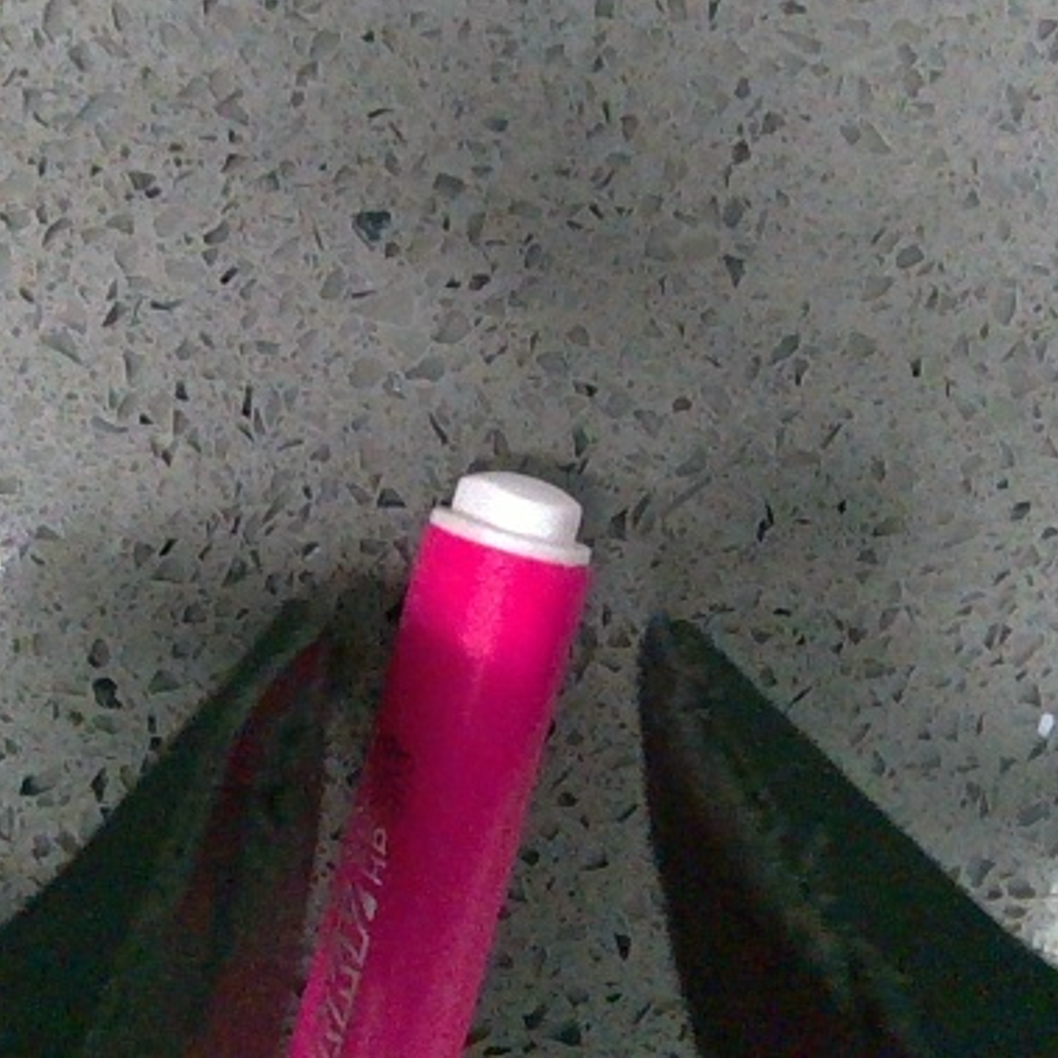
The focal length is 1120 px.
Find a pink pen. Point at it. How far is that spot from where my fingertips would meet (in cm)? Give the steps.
Where the fingertips would meet: pixel (495, 651), depth ≈ 10.0 cm
Pink pen: pixel (498, 584), depth ≈ 8.9 cm
Forward = object depth - fingertip depth = 8.9 - 10.0 = -1.1 cm
Right of the fingertips ≈ -0.1 cm
Down from the fingertips ≈ -0.8 cm
Total distance = √(forward² + right² + down²) = √((-1.1)² + (-0.1)² + (-0.8)²) = 1.4 cm
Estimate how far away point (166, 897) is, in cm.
6.5
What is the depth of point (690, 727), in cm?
8.9
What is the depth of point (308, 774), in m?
0.081
